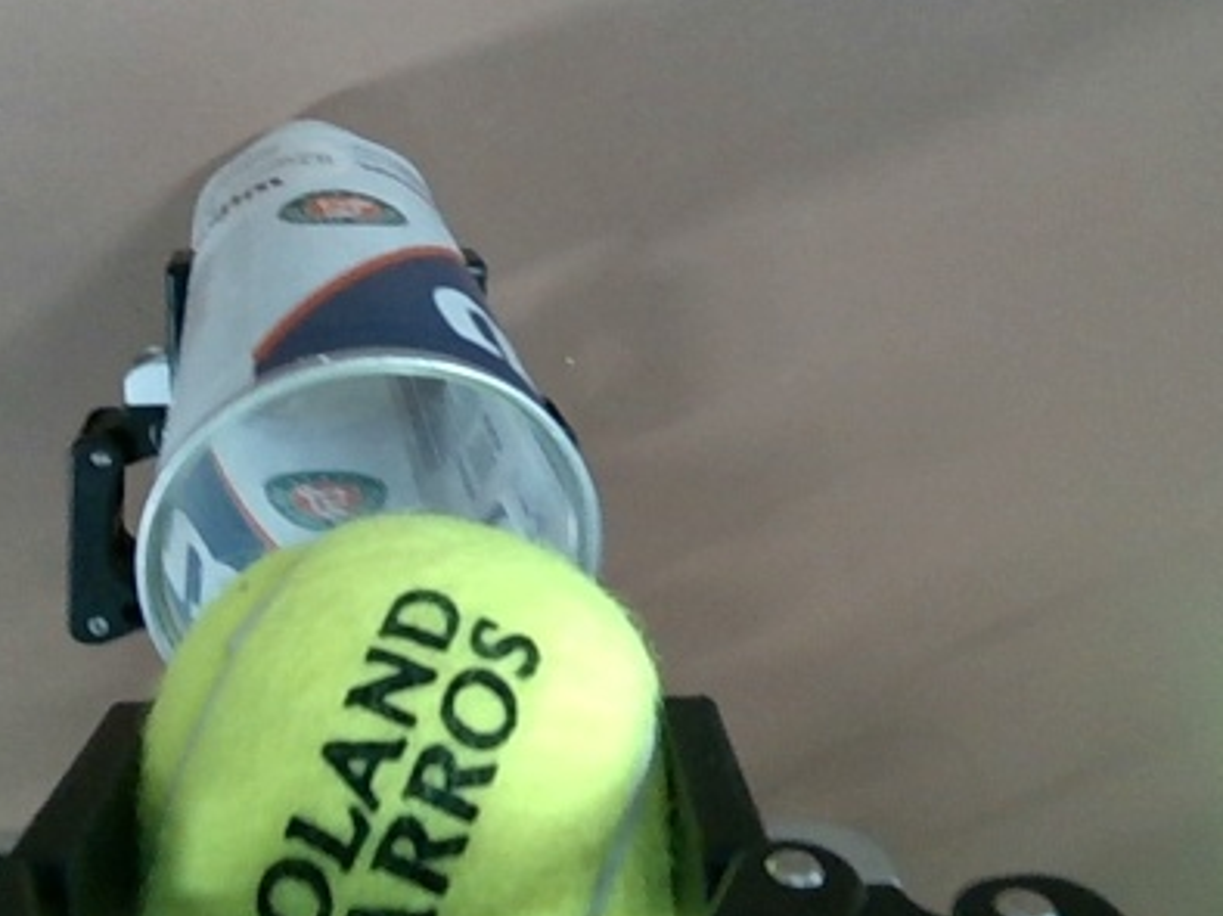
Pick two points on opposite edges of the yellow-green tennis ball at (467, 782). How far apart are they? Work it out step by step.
Physical size ~ 5.7 cm
Opposite edges: (144, 782), (662, 782)
Size in the image = 662 - 144 = 518 px
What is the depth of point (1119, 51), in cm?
39.1
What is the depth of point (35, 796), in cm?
45.8
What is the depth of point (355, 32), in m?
0.360
